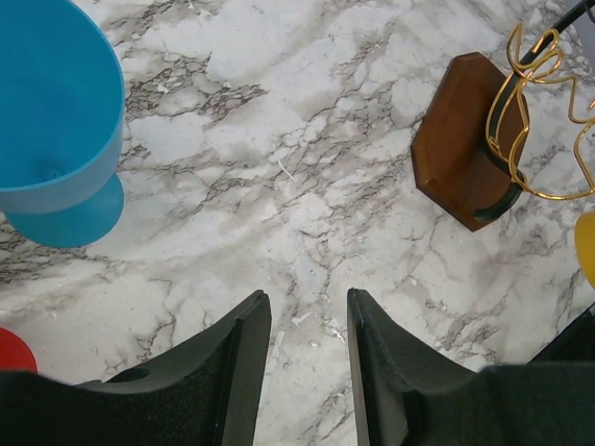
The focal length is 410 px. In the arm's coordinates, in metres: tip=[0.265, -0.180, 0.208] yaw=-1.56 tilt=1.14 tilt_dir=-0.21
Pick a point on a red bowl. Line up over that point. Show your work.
Red bowl: pixel (9, 353)
Where the gripper would land: (210, 320)
Offset right in the picture: about -0.125 m
Offset up in the picture: about -0.024 m
Picture right, in the arm's axes = (cos(yaw), sin(yaw)) = (cos(-1.56), sin(-1.56)) = (0.011, -1.000)
Picture up, in the arm's axes = (-sin(yaw), cos(yaw)) = (1.000, 0.011)
Move = offset right * picture right + offset up * picture up = -0.125 * (0.011, -1.000) + (-0.024) * (1.000, 0.011) = (-0.025, 0.125) m
Target = tip + move = (0.265, -0.180) + (-0.025, 0.125) = (0.240, -0.055) m
Distance to move = sqrt((-0.025)^2 + 0.125^2) = 0.127 m
Lined up before the move (within 0.02 m)? 0.127 >= 0.02, so no
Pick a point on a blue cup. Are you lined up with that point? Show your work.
Blue cup: pixel (56, 74)
Where the gripper would land: (210, 320)
Offset right in the picture: about -0.102 m
Offset up in the picture: about 0.112 m
Picture right, in the arm's axes = (cos(yaw), sin(yaw)) = (cos(-1.56), sin(-1.56)) = (0.011, -1.000)
Picture up, in the arm's axes = (-sin(yaw), cos(yaw)) = (1.000, 0.011)
Move = offset right * picture right + offset up * picture up = -0.102 * (0.011, -1.000) + 0.112 * (1.000, 0.011) = (0.111, 0.103) m
Target = tip + move = (0.265, -0.180) + (0.111, 0.103) = (0.376, -0.077) m
Distance to move = sqrt(0.111^2 + 0.103^2) = 0.151 m
Lined up (within 0.02 m)? 0.151 >= 0.02, so no
